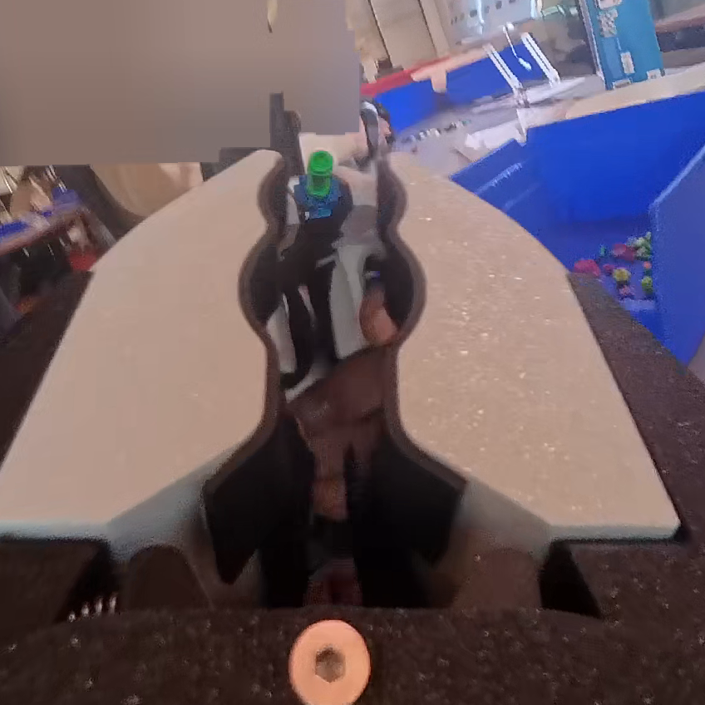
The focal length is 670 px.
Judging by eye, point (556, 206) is 64.7 cm from the camera.
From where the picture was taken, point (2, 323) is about 28.1 cm away.
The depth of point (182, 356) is 8.3 cm.
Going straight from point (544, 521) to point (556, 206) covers 62.8 cm.
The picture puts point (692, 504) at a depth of 7.2 cm.
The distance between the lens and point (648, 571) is 6.7 cm.
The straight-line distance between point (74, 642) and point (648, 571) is 4.9 cm.
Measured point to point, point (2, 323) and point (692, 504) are 27.7 cm apart.
